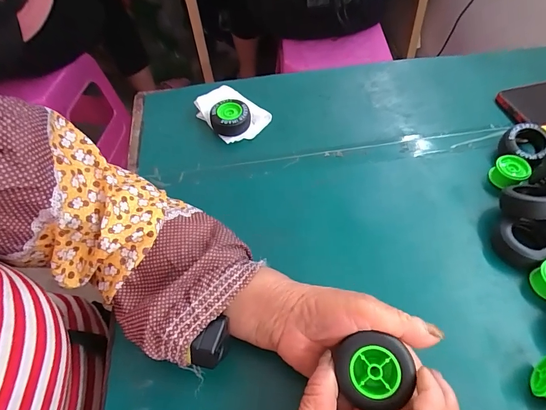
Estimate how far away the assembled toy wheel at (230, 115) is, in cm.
44.5
